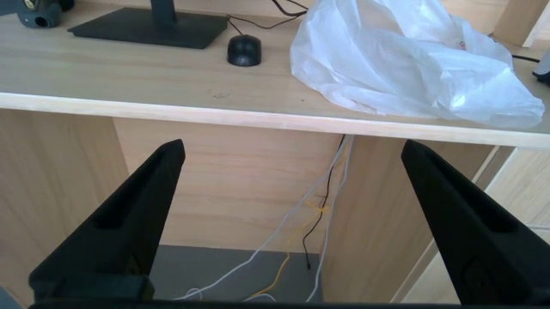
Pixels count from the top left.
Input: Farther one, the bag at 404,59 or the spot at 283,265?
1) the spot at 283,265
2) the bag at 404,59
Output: 1
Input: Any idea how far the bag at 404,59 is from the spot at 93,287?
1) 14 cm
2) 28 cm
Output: 2
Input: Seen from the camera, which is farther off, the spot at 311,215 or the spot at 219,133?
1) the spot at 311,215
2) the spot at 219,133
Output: 1
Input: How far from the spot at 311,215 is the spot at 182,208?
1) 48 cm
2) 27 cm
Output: 1
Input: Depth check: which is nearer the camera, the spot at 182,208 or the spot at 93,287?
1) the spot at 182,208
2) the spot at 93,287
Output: 2
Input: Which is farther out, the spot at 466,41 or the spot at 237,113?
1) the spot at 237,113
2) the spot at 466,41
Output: 2
